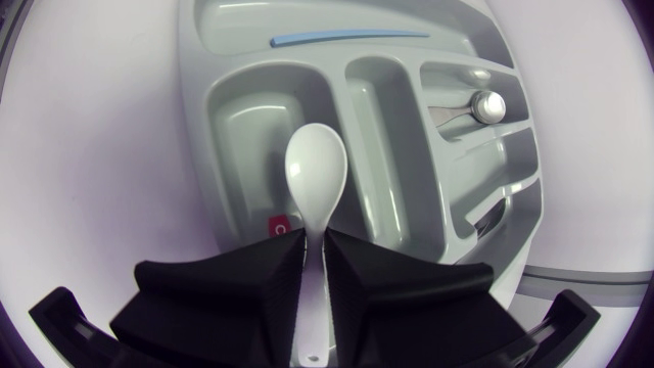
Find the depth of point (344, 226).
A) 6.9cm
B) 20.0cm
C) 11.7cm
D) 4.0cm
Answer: C)
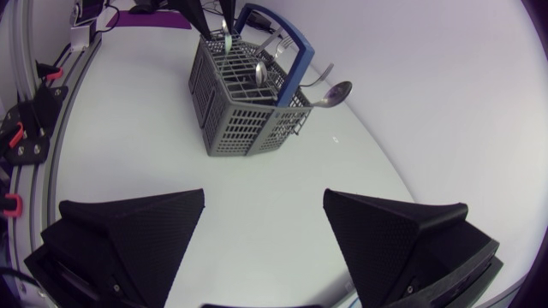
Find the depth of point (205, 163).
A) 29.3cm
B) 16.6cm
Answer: A)
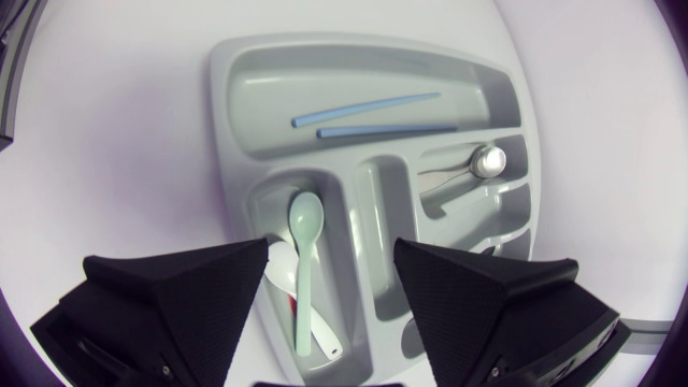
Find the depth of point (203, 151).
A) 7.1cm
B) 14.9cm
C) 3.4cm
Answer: B)
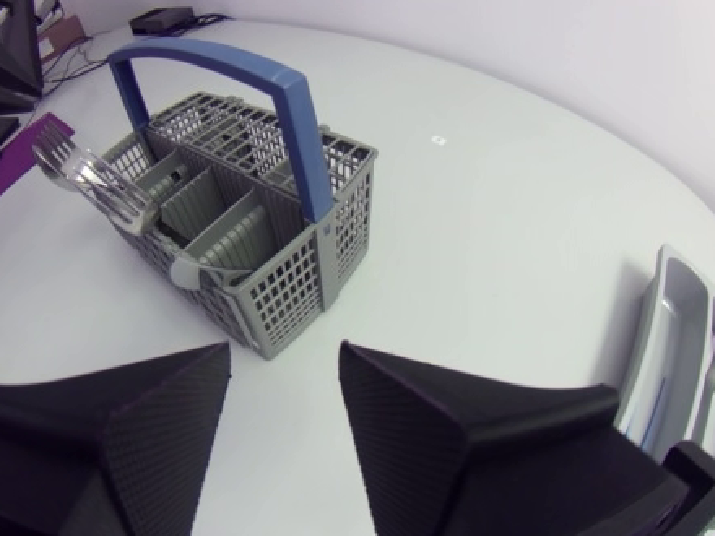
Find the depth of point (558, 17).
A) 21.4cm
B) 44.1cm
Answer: B)
